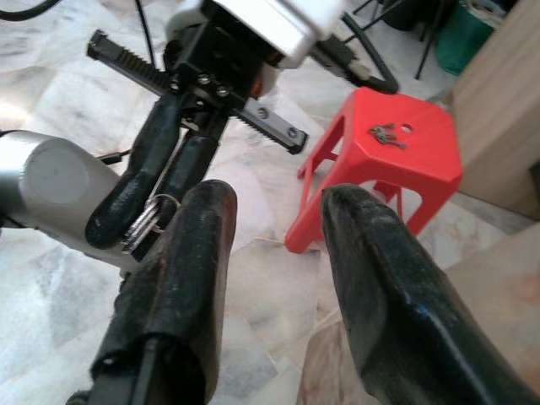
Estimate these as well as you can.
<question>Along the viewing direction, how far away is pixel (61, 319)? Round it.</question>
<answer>77 cm</answer>
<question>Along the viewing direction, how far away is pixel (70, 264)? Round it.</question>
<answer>83 cm</answer>
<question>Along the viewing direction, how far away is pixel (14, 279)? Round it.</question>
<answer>80 cm</answer>
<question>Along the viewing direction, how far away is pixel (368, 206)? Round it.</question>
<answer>8 cm</answer>
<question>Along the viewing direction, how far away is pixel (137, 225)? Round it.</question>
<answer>13 cm</answer>
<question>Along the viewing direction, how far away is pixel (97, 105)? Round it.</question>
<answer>119 cm</answer>
